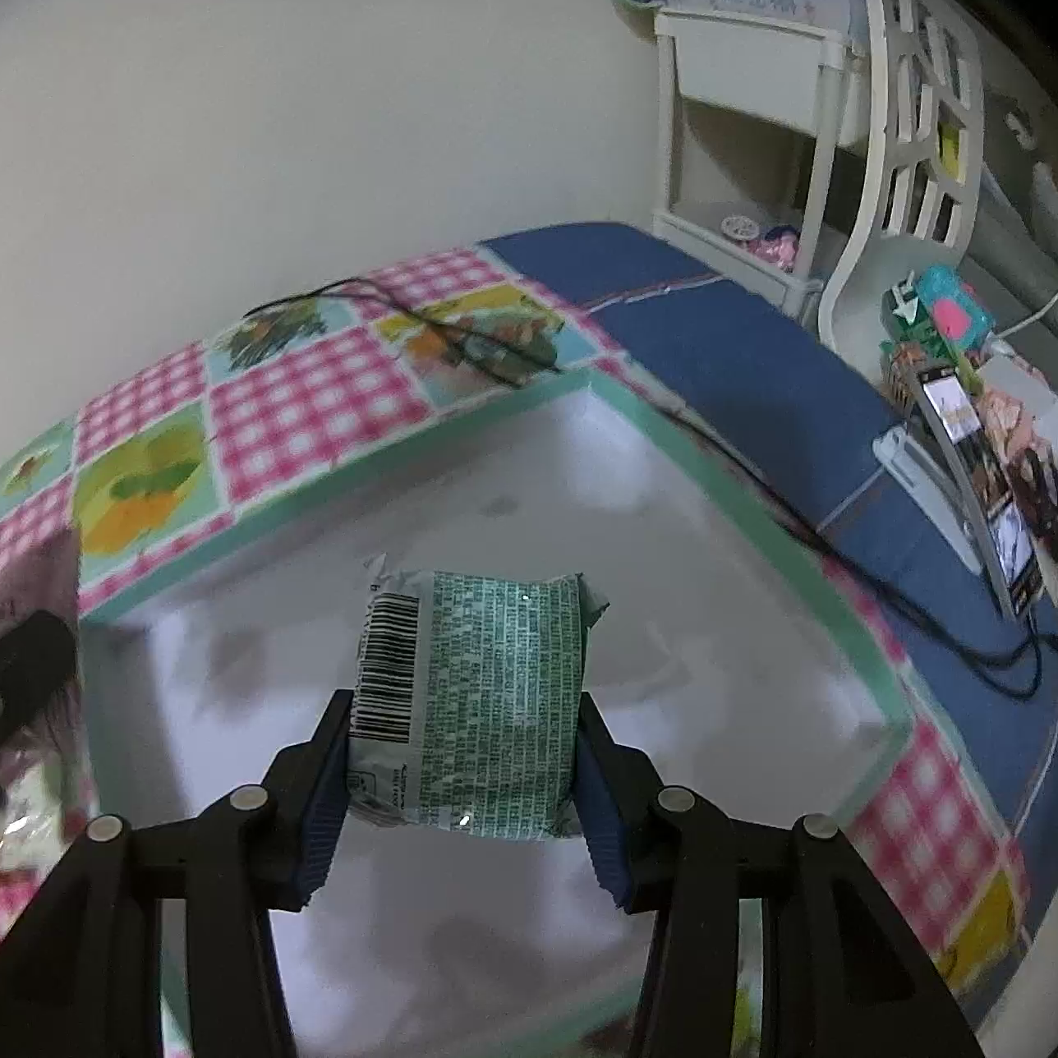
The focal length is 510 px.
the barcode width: 0.5 inches
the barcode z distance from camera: 4.0 inches
